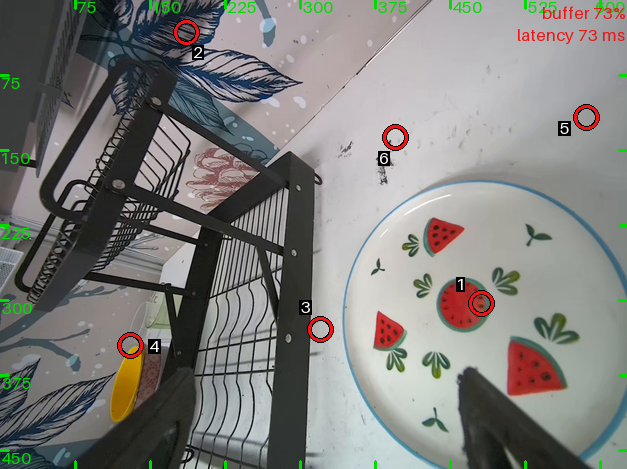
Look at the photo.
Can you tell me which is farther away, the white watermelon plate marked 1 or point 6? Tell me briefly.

Point 6 sits farther back.

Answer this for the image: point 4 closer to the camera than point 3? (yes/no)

No

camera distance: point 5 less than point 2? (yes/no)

Yes

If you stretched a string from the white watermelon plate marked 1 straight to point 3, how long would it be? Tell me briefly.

My estimate is 19.1 cm.

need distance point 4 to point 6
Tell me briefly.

I get 91.5 cm.

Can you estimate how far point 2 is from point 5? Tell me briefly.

My estimate is 55.0 cm.

